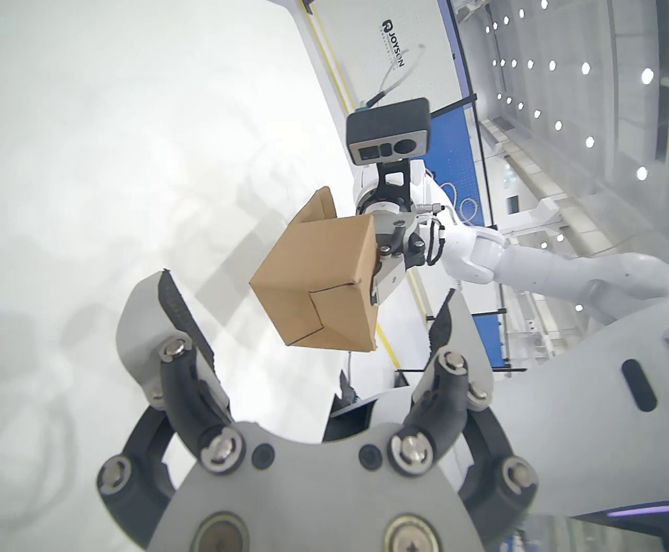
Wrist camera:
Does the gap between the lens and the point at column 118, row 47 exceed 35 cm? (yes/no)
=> no
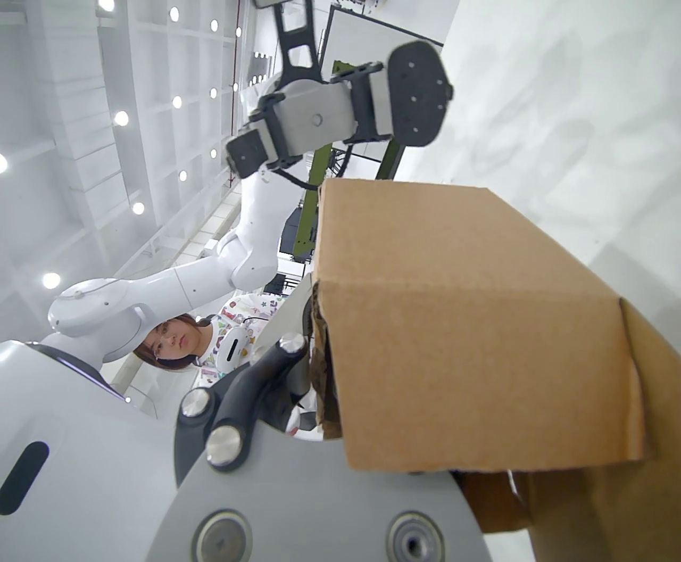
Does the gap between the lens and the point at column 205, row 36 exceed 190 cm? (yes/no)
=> yes
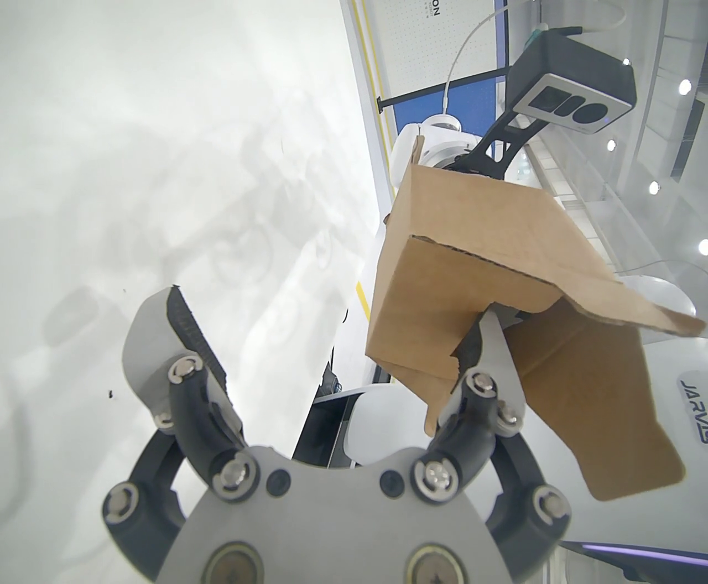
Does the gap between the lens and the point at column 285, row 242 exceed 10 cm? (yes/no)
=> yes
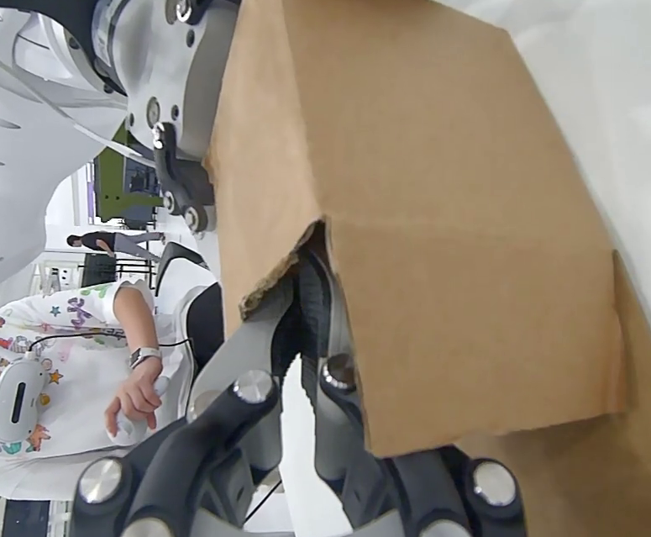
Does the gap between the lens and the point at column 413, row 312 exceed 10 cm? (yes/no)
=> no
